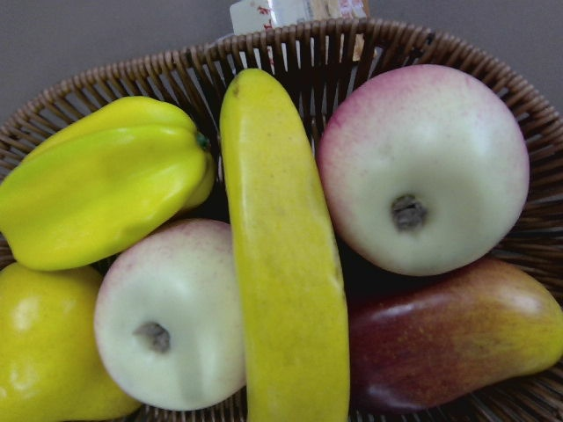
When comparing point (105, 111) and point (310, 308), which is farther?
point (105, 111)

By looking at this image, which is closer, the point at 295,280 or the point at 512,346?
the point at 295,280

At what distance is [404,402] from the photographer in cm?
16.3

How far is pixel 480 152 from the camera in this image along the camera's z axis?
0.132 m

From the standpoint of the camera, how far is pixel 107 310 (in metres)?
0.160

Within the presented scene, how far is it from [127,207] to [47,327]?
0.062 m

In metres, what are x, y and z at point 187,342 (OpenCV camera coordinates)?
(-0.035, 0.049, 0.151)

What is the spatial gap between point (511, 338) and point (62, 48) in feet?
0.893

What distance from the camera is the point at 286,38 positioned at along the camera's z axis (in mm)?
177

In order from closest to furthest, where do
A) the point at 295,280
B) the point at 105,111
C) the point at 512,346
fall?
1. the point at 295,280
2. the point at 512,346
3. the point at 105,111

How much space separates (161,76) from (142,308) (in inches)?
4.19

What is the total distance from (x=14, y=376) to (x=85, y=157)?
0.094 meters

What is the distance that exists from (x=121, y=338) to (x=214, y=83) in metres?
0.118

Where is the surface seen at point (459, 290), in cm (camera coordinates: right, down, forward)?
(7.0, 3.2, 16.1)

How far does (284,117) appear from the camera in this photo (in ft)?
0.478

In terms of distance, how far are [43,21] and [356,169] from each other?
8.40 inches

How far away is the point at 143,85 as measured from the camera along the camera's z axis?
19.0 centimetres

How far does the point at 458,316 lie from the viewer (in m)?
0.158

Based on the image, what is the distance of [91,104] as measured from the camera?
0.653 ft

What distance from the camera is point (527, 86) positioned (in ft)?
0.550

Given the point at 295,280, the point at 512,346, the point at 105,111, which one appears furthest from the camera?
the point at 105,111

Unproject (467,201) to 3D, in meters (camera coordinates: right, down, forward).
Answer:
(0.061, -0.003, 0.135)

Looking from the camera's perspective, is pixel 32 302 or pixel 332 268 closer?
pixel 332 268
